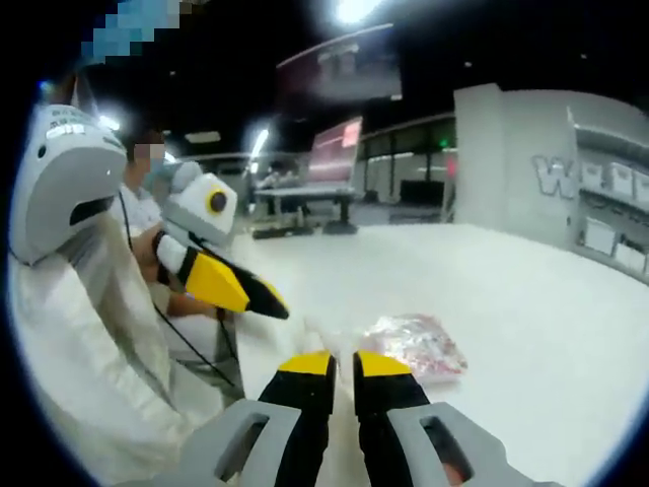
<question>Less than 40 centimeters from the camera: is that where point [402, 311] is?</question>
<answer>Yes.</answer>
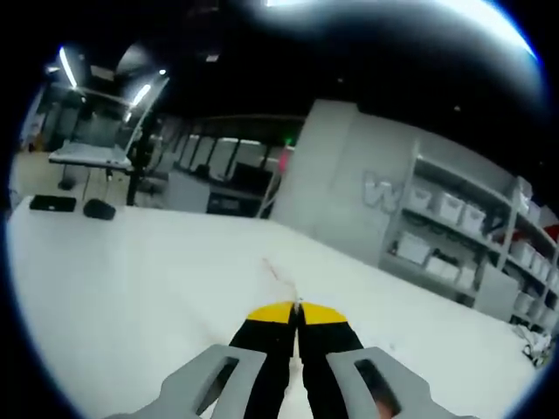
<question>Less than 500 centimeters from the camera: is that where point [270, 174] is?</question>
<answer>Yes.</answer>
